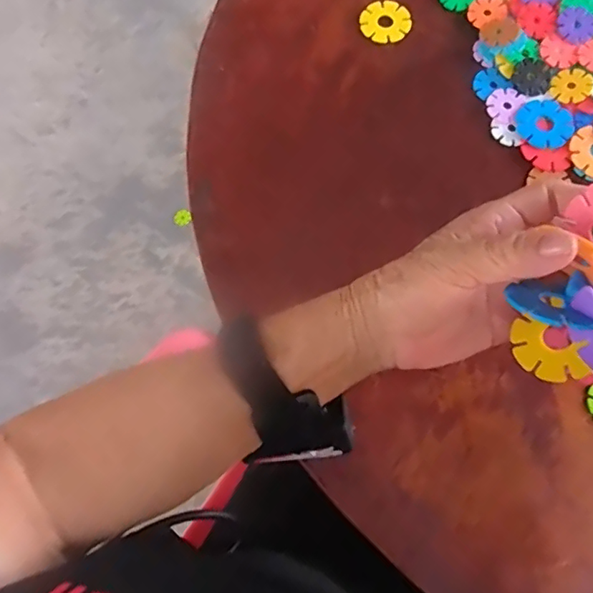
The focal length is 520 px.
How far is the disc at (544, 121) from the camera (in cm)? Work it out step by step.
Edges: (514, 124), (574, 124)
Actual size ≈ 4.8 cm
Size in pixels = 574 - 514 = 60 px
Depth = focal length · actual size / size in pixels = 520 · 4.8 / 60 = 41.6 cm
